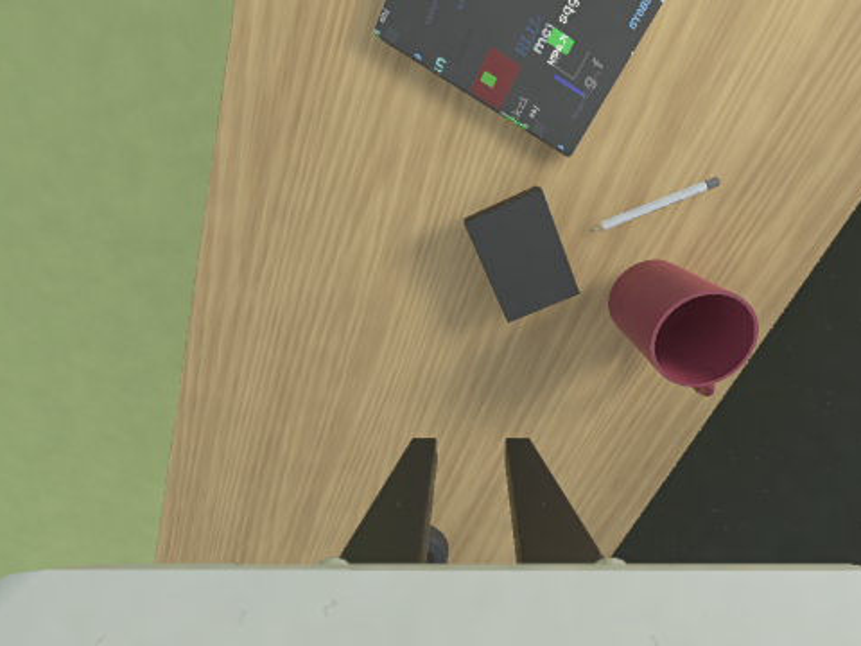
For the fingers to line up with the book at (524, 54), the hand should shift 4 centimeters to the right.
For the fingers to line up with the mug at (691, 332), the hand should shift 21 centimeters to the right.
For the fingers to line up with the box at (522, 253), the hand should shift 5 centimeters to the right.
